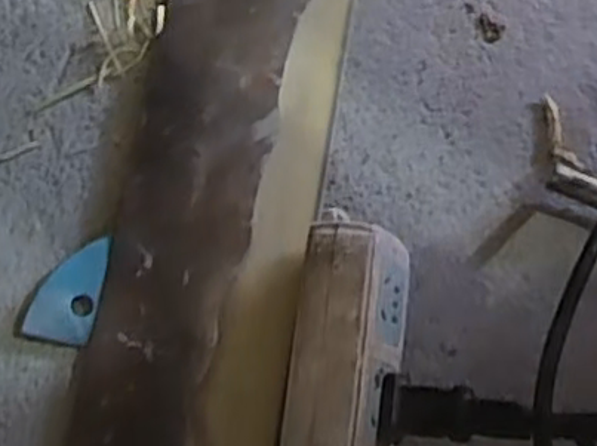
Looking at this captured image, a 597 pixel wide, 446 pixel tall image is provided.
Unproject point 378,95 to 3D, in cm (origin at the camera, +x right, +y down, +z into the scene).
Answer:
(3.8, -6.1, 43.7)

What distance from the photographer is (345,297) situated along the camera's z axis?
357 millimetres

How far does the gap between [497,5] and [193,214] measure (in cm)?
18.1

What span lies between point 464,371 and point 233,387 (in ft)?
0.33

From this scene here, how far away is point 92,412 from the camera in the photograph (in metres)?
0.40

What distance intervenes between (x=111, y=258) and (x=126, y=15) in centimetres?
11.9

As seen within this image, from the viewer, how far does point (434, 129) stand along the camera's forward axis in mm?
433

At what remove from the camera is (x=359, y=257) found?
363mm

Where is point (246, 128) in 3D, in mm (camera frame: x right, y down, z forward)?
(-24, -44, 425)

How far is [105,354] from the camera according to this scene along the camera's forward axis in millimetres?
407

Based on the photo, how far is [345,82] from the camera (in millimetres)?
437

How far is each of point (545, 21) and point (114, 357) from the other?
0.850ft

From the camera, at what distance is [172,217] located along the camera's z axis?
41.7 cm

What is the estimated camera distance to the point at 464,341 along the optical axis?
1.336 ft

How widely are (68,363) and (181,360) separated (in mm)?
48

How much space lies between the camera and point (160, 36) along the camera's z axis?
436mm

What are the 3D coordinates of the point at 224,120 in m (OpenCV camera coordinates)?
(-0.034, -0.048, 0.427)

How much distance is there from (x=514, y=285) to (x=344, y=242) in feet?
0.31
